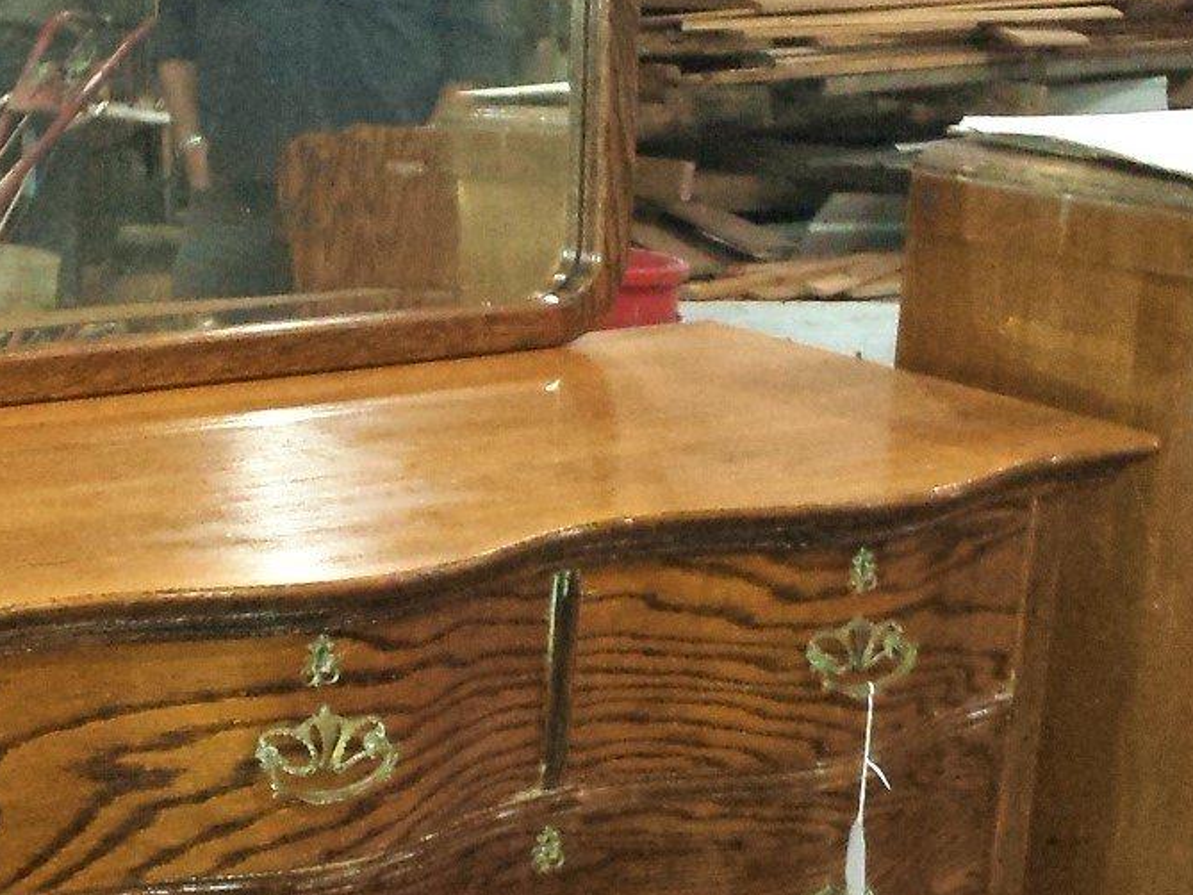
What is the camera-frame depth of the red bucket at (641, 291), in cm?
330.9
